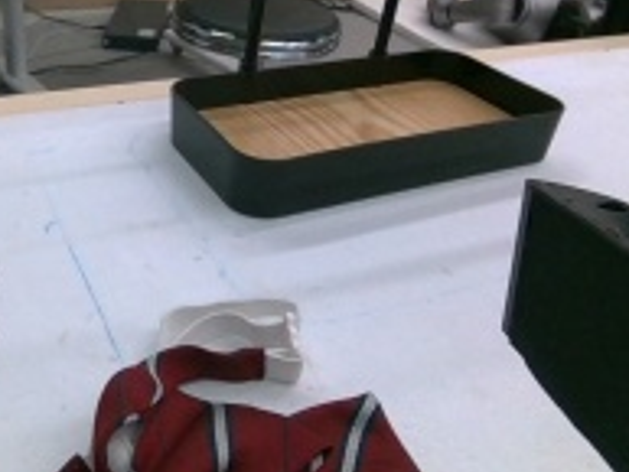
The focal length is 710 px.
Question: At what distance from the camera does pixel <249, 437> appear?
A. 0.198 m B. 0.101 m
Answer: A.

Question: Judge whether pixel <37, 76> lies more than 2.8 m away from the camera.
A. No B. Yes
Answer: A.

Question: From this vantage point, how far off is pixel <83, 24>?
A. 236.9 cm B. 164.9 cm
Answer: A.

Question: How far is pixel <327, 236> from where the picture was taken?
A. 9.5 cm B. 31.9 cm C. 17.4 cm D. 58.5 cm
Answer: B.

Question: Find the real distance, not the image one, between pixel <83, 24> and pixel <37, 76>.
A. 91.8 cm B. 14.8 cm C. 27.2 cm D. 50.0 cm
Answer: D.

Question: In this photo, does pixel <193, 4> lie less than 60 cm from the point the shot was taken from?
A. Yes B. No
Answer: B.

